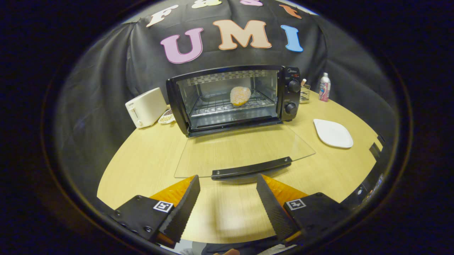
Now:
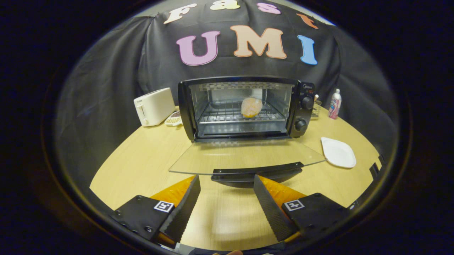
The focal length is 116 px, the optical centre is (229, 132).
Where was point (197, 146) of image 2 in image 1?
[192, 139]
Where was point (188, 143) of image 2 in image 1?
[183, 138]
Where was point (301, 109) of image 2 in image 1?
[288, 93]
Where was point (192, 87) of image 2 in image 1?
[180, 83]
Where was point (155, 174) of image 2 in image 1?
[155, 171]
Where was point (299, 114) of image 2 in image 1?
[287, 98]
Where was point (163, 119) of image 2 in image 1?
[157, 119]
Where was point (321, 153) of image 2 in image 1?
[316, 136]
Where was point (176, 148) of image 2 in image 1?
[172, 144]
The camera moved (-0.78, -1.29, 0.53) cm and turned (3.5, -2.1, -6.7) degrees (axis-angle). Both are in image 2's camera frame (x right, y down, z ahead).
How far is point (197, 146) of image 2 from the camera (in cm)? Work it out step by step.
In image 1: (192, 139)
Lens distortion: small
Corrected for the turn = (192, 139) rotated by (-3.5, 2.1, 6.7) degrees = (196, 142)
Shift in y = 142 - 146 = -4 px, too small to triangulate
Depth: about 35.2 cm
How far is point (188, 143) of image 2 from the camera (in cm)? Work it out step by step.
In image 1: (183, 138)
Lens distortion: small
Corrected for the turn = (183, 138) rotated by (-3.5, 2.1, 6.7) degrees = (187, 140)
Shift in y = 140 - 143 = -3 px, too small to triangulate
Depth: about 36.9 cm
